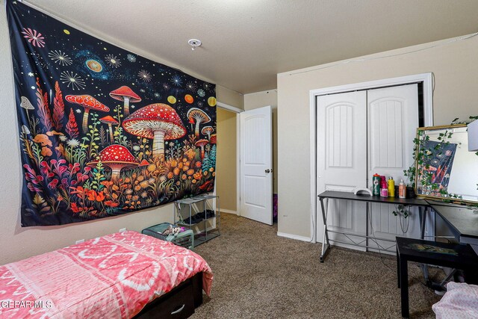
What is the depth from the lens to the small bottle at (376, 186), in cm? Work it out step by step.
Edges: (376, 173), (376, 196)
True span across the line of sight ≈ 27.2 cm
Span in pixels = 196 - 173 = 23 px
Focal length ≈ 220 px
Distance = focal length · true span / span in pixels = 220 · 27.2 / 23 = 260.2 cm
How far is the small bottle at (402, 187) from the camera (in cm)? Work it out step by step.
Edges: (402, 179), (402, 198)
True span across the line of sight ≈ 21.0 cm
Span in pixels = 198 - 179 = 19 px
Distance = focal length · true span / span in pixels = 220 · 21.0 / 19 = 243.2 cm
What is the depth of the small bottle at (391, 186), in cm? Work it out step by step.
Edges: (391, 176), (391, 197)
True span across the line of sight ≈ 24.0 cm
Span in pixels = 197 - 176 = 21 px
Distance = focal length · true span / span in pixels = 220 · 24.0 / 21 = 251.4 cm
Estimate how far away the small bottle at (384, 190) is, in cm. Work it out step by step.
Edges: (383, 181), (384, 197)
True span across the line of sight ≈ 18.9 cm
Span in pixels = √((384 - 383)² + (197 - 181)²) = 16 px
Distance = focal length · true span / span in pixels = 220 · 18.9 / 16 = 259.9 cm
